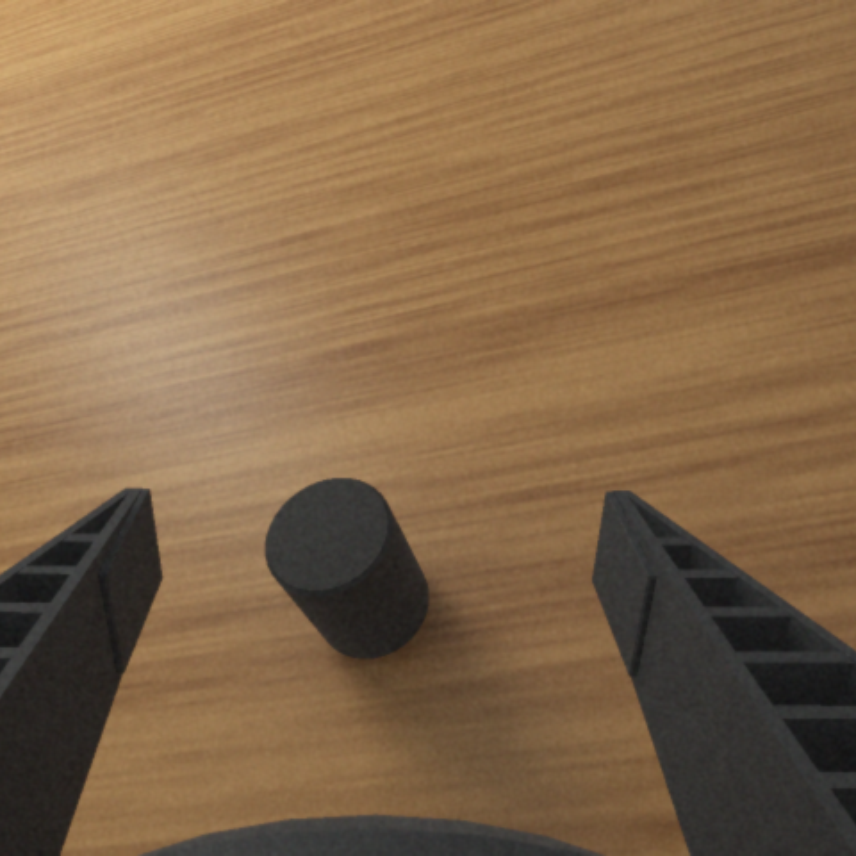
> to point at the spot at (x=562, y=580) how must the gripper move in left right and up down
Round it.
4 centimeters right, 3 centimeters down
> By how much, and which way, is the spot at (x=229, y=377) off to the side of the gripper? Round it.
4 centimeters left
> how far ahead of the gripper tips is the cylinder at (x=348, y=567) along its axis
Round it.
Around 1 centimeter
> Report fingertip-to-spot at (x=398, y=277) range. Round it.
Around 13 centimeters
> Is the spot at (x=229, y=377) still farther away than 26 centimeters along the line the tool tip is pointing? Return a boolean.
False
> gripper cam: up or down to line up with the cylinder at (x=348, y=567)?
Down
